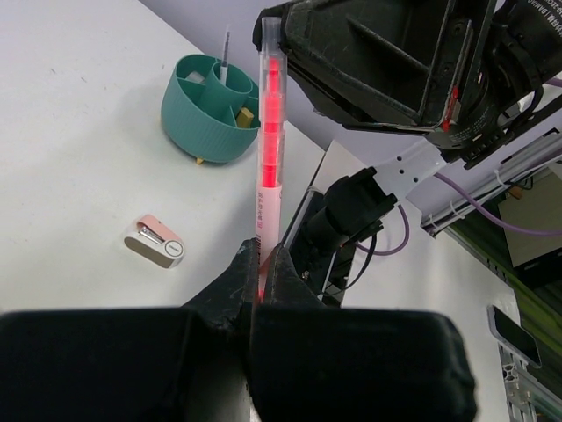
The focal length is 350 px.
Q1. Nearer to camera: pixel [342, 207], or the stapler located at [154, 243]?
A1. the stapler located at [154, 243]

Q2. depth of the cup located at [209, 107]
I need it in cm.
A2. 47.8 centimeters

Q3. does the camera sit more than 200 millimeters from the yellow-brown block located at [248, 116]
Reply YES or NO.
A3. YES

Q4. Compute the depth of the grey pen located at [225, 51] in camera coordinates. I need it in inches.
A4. 18.6 inches

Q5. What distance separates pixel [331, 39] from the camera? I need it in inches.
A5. 4.7 inches

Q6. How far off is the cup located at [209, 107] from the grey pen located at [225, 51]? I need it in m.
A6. 0.080 meters

